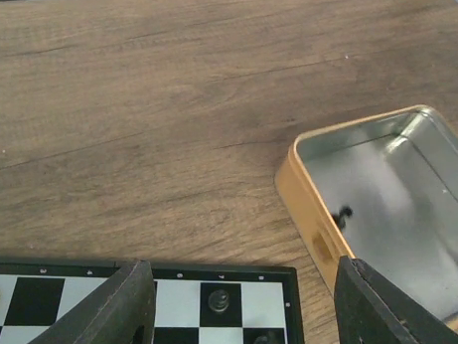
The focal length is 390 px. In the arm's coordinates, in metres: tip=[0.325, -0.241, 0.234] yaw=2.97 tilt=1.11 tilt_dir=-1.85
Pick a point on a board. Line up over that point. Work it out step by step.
Board: pixel (198, 342)
Spot straight below the gripper: below the image
Gap right in the image ≈ 0.011 m
Gap up in the image ≈ 0.024 m
Image right, in the arm's axes = (cos(yaw), sin(yaw)) = (cos(2.97), sin(2.97)) = (-0.985, 0.171)
Image up, in the arm's axes = (-sin(yaw), cos(yaw)) = (-0.171, -0.985)
Move = gap right × image right + gap up × image up = 0.011 × (-0.985, 0.171) + 0.024 × (-0.171, -0.985) = (-0.015, -0.022) m
Goal = tip + move = (0.325, -0.241) + (-0.015, -0.022) = (0.310, -0.263) m
Length of the move = √((-0.015)² + (-0.022)²) = 0.027 m
Lined up before moving (within 0.02 m)? 0.027 ≥ 0.02, so no
